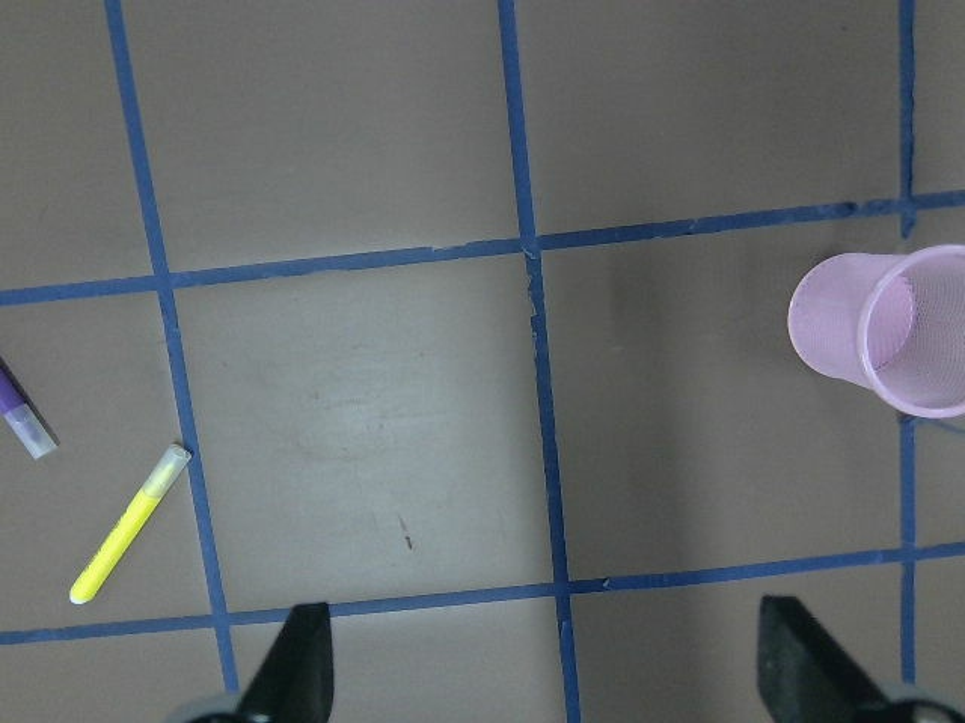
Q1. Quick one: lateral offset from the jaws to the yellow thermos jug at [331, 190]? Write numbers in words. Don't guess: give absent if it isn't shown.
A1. absent

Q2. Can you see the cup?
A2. yes

